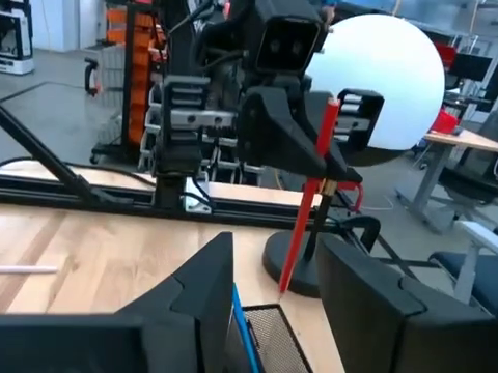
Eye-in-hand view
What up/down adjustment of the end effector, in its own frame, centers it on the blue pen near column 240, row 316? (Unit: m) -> down: 0.176 m
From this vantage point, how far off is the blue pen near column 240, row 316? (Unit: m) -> 0.325 m
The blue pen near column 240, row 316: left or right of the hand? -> left
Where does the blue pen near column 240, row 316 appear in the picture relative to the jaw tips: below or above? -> below
